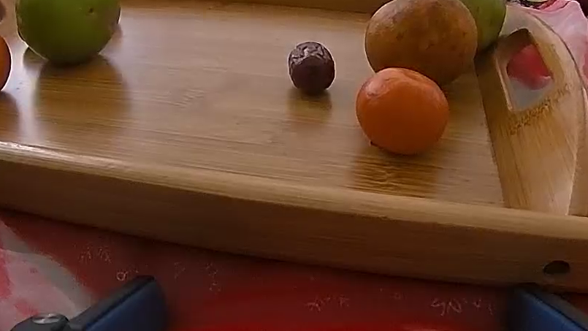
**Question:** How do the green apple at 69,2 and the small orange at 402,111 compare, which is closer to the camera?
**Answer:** small orange

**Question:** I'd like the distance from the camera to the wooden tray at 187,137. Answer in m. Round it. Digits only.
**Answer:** 0.21

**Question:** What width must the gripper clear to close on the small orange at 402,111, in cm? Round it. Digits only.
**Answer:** 3

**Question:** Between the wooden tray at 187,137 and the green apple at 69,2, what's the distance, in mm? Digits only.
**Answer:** 105

